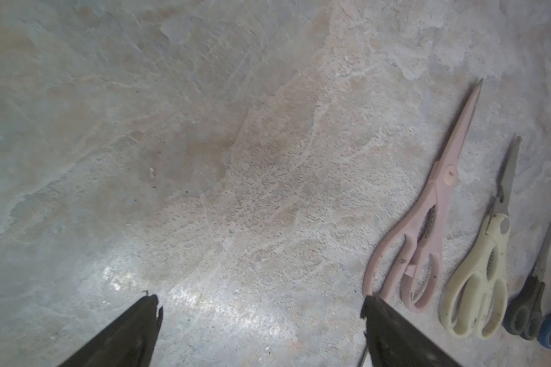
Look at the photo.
Left or right: which way must the jaws travel to line up with the scissors @ column 423, row 246?
Right.

the depth at the scissors @ column 423, row 246?
18.9 centimetres.

